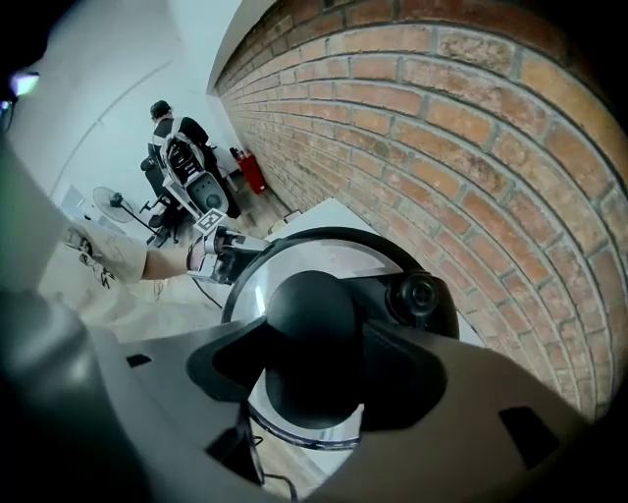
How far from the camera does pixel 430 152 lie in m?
0.206

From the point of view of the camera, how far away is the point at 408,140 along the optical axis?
227 mm

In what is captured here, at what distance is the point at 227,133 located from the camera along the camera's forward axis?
5.471 feet

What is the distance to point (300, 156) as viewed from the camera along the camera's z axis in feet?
2.122

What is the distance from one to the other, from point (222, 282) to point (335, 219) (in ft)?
1.394

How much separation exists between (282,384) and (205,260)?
27.7 centimetres

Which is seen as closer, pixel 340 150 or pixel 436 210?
pixel 436 210

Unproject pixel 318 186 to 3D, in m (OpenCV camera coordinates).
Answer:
(0.014, -0.295, 0.684)

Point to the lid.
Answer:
(262,279)

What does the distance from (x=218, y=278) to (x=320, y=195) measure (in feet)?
1.985

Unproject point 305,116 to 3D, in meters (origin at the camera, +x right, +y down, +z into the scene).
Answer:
(-0.035, -0.463, 0.425)

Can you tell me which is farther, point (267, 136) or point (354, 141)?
point (267, 136)

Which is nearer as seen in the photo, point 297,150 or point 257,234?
point 297,150

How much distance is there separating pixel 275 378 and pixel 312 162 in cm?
68.9

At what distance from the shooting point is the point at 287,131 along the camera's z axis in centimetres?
58.5

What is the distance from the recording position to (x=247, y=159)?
5.006 ft

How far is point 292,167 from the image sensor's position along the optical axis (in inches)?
31.72

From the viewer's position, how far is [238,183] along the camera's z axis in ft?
7.282
